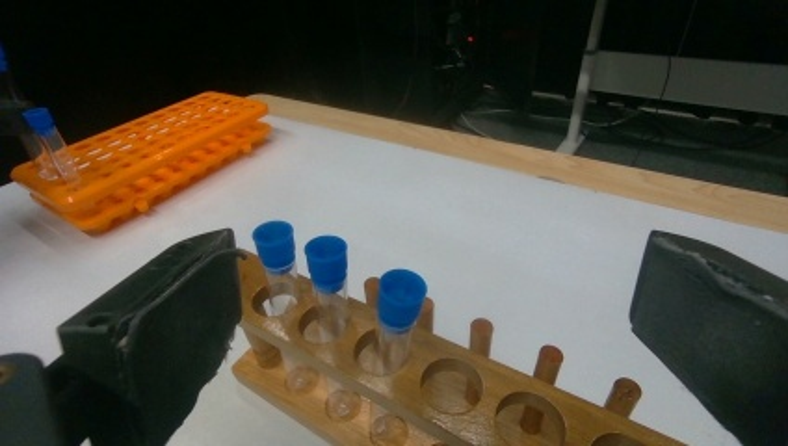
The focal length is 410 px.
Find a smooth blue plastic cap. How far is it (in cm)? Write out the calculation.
Location: (274, 242)
Edge pixels: (274, 222), (274, 268)
Size in the image = 268 - 222 = 46 px
Real size ≈ 1.9 cm
Depth = focal length × real size / size in the image = 410 × 1.9 / 46 = 16.9 cm
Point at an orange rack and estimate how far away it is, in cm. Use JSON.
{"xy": [151, 155], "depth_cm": 41.0}
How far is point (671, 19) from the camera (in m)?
1.50
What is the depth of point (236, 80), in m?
1.50
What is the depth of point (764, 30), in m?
1.41
